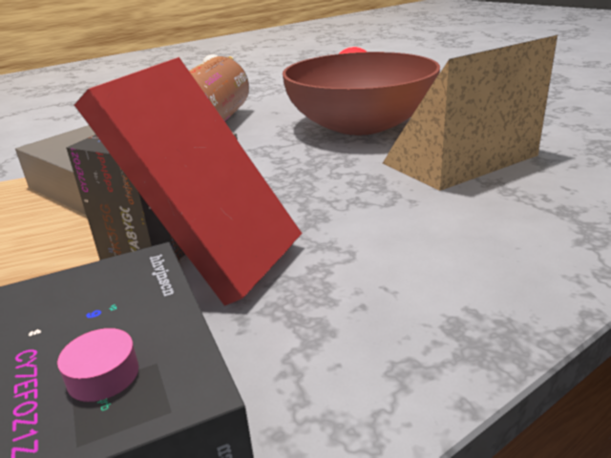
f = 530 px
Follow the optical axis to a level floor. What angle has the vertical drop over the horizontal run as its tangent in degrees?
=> 29 deg.
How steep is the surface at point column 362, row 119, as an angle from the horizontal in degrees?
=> 52 deg.
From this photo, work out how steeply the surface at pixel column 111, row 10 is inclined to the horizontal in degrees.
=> 90 deg.
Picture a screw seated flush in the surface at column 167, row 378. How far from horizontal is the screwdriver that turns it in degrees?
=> 90 deg.
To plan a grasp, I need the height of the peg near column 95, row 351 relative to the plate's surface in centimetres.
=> 1.2 cm.
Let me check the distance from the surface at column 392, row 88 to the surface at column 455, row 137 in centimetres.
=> 9.6 cm.
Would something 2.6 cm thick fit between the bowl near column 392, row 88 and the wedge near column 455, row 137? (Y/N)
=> Y.
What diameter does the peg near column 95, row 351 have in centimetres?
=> 2.7 cm.
